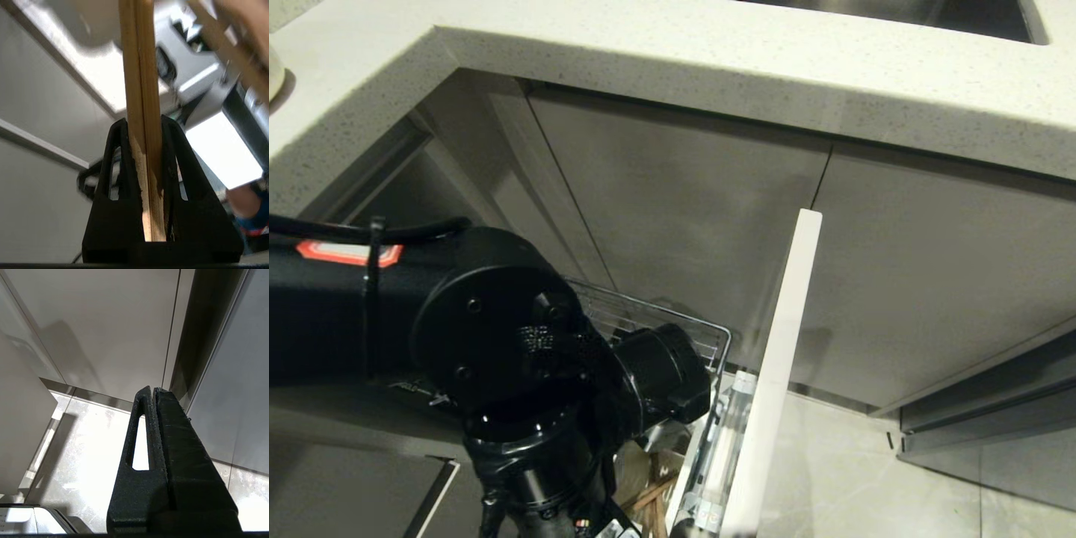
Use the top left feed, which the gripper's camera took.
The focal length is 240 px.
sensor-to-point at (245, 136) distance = 31.2 centimetres
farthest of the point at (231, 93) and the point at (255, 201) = The point at (255, 201)
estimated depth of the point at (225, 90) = 30.6 centimetres
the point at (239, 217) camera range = 121.3 centimetres
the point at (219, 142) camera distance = 31.7 centimetres
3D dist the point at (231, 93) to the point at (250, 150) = 8.2 centimetres
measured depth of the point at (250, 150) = 32.2 centimetres
